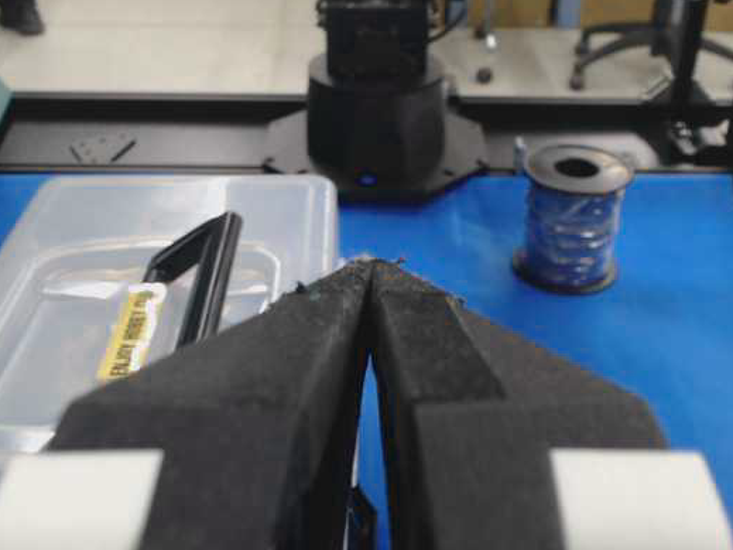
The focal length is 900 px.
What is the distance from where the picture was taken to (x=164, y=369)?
0.242ft

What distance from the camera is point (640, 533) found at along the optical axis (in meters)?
0.054

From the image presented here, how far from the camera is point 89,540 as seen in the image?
5.4 centimetres

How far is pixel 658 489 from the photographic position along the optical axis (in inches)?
2.22

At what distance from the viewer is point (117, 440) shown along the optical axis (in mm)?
61

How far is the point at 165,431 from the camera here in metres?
0.062

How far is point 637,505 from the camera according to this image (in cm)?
5.5

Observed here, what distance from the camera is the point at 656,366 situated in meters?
0.116
